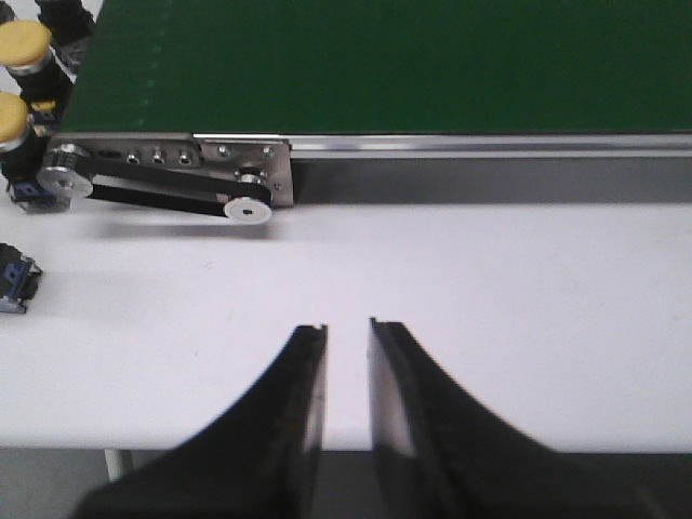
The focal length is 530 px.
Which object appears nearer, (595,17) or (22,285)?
(22,285)

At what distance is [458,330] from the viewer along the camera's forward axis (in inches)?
12.25

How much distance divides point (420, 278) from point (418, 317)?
0.083 feet

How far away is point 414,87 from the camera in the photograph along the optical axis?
1.023ft

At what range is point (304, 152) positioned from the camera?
30.4cm

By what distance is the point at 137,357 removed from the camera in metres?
0.30

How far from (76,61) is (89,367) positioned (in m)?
0.24

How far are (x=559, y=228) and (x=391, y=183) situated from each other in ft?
0.37

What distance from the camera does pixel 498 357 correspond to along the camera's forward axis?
0.996 feet

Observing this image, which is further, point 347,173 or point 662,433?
point 347,173

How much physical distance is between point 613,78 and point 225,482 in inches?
12.96

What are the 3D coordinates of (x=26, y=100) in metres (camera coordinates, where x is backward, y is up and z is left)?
(-0.350, 0.089, 0.210)

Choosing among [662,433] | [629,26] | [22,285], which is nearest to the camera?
[662,433]

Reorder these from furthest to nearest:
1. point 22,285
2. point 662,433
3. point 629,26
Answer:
point 629,26 → point 22,285 → point 662,433

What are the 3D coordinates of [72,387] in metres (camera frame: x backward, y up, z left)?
(-0.293, -0.083, 0.150)

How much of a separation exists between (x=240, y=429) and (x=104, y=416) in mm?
250

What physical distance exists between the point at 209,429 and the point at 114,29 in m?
0.33

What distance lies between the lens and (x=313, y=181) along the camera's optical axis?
1.189 feet

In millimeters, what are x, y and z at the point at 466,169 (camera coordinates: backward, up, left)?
(-369, 46, -83)

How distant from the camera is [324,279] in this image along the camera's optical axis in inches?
12.87

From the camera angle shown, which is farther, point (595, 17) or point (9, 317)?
point (595, 17)

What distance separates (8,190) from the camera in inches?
13.10

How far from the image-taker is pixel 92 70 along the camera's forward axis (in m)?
0.32
